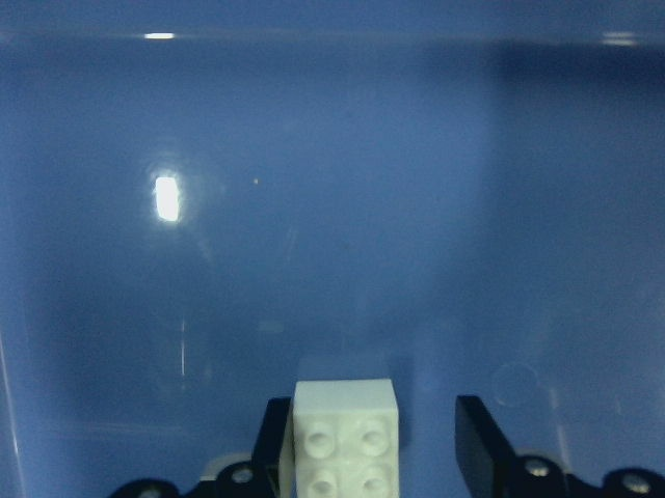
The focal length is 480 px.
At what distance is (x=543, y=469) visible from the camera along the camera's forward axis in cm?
11.1

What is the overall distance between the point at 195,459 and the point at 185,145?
108 mm

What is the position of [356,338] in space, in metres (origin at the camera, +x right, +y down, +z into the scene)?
(0.007, 0.029, 0.159)

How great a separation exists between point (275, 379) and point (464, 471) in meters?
0.066

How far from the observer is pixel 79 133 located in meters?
0.144

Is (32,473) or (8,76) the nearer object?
(8,76)

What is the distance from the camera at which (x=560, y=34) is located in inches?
5.39

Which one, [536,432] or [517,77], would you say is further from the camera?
[536,432]

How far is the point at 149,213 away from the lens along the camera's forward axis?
15.0cm

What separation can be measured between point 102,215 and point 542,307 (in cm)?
14.3

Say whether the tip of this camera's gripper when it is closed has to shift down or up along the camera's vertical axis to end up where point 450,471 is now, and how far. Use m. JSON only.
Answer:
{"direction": "down", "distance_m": 0.021}

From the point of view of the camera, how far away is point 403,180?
0.148 meters

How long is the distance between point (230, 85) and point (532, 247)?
10.5 centimetres

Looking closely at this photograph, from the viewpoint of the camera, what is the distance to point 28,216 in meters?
0.150

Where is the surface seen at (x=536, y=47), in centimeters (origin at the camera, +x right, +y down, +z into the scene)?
(5.8, -5.9, 13.9)

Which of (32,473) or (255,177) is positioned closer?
(255,177)

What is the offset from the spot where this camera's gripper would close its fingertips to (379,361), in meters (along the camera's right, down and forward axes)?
(0.002, -0.020, 0.001)

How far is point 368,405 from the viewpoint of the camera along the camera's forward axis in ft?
0.475

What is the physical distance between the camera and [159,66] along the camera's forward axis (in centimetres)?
14.0

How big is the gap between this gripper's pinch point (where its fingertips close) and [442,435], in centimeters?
2.6

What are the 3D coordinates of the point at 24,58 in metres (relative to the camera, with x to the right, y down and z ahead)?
(-0.090, -0.056, 0.139)

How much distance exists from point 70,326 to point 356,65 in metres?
0.123

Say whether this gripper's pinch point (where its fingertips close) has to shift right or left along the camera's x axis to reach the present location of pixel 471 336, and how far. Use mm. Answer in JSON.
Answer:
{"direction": "right", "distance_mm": 32}

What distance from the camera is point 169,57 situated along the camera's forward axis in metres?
0.139
